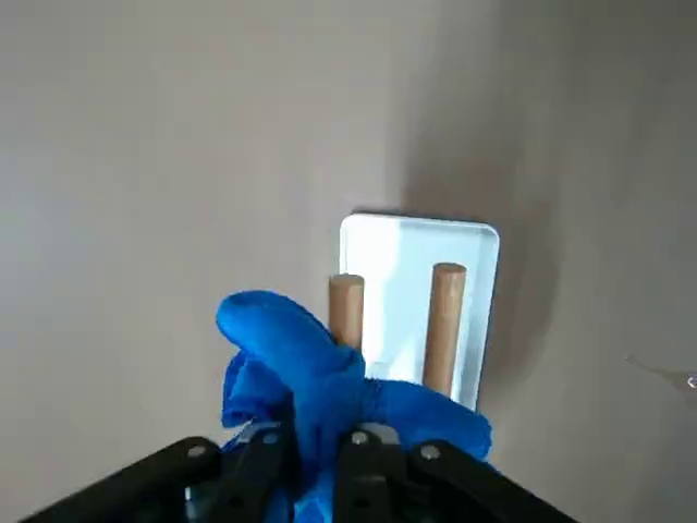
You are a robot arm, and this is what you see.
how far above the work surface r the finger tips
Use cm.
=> 15.4 cm
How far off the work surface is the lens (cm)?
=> 28.1 cm
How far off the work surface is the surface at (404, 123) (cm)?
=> 0.0 cm
